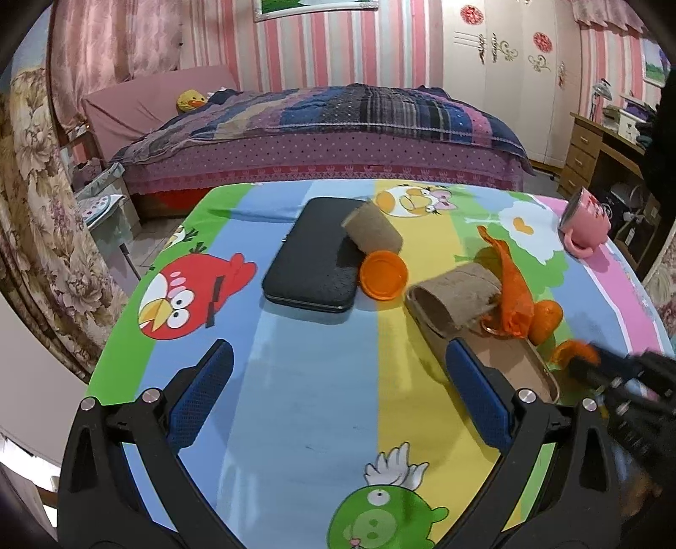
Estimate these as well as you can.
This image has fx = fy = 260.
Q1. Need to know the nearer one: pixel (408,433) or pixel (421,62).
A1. Pixel (408,433), by the look of it.

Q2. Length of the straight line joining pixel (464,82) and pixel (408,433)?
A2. Roughly 2499 mm in a straight line.

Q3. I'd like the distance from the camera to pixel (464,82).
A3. I'd estimate 1625 mm.

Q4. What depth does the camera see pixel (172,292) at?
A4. About 231 mm from the camera.

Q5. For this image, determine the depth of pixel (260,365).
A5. Roughly 175 mm.

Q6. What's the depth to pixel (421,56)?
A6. 1959 mm.

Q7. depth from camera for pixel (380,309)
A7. It's about 208 mm away.

